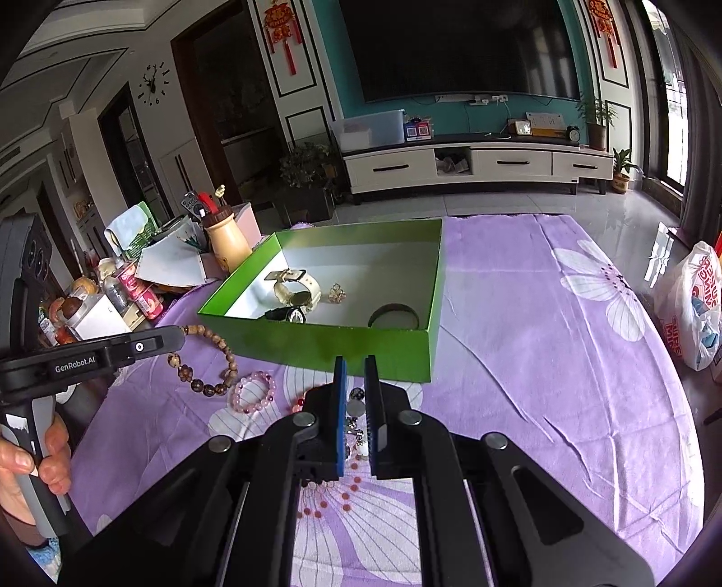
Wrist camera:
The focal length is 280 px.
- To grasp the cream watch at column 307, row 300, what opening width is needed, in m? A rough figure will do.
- about 0.07 metres
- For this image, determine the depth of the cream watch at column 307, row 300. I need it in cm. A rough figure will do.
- about 37 centimetres
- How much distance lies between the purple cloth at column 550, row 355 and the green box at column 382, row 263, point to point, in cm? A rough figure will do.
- about 27 centimetres
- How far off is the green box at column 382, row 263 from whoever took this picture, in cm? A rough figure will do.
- about 43 centimetres
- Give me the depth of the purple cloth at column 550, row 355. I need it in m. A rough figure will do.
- about 0.23 metres
